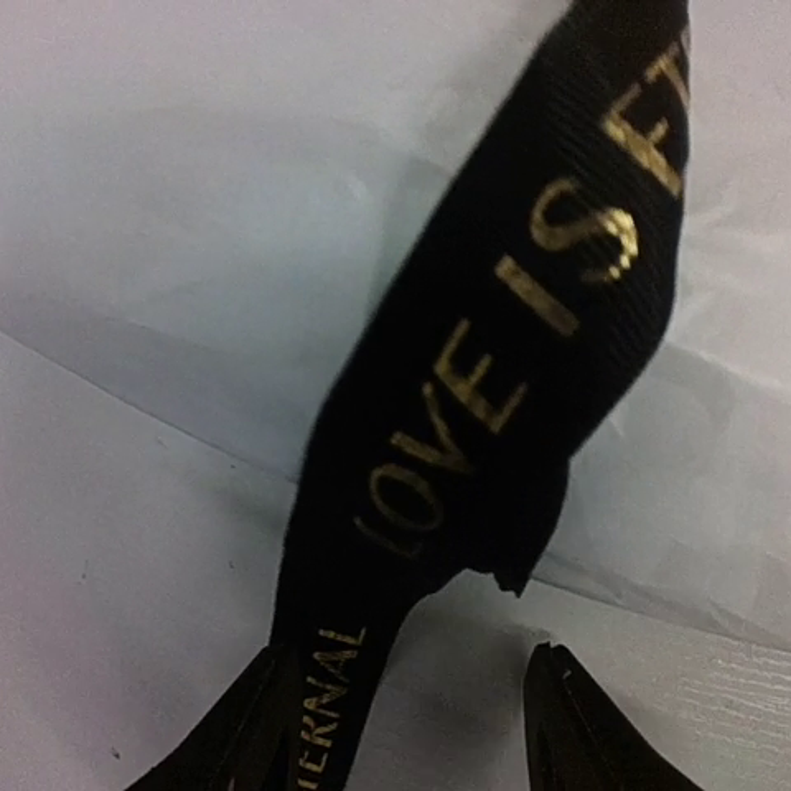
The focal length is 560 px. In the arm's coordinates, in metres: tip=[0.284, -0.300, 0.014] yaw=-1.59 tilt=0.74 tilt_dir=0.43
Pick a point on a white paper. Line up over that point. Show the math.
White paper: at (177, 193)
Spot straight below the gripper: (448, 650)
Offset right in the image: about -0.086 m
Offset up in the image: about 0.123 m
Image right, in the arm's axes = (cos(yaw), sin(yaw)) = (cos(-1.59), sin(-1.59)) = (-0.019, -1.000)
Image up, in the arm's axes = (-sin(yaw), cos(yaw)) = (1.000, -0.019)
Move = offset right * image right + offset up * image up = -0.086 * (-0.019, -1.000) + 0.123 * (1.000, -0.019) = (0.125, 0.084) m
Target = tip + move = (0.284, -0.300) + (0.125, 0.084) = (0.409, -0.216) m
Length of the move = sqrt(0.125^2 + 0.084^2) = 0.151 m
Already lined up (within 0.02 m)? 0.151 >= 0.02, so no
